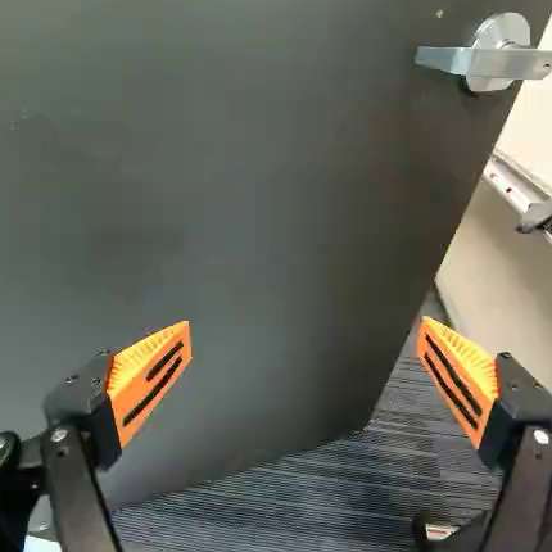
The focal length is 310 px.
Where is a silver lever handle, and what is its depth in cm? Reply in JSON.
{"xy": [498, 57], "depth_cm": 29.6}
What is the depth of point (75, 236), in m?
0.34
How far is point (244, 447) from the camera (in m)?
0.78
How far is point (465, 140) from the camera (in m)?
0.42
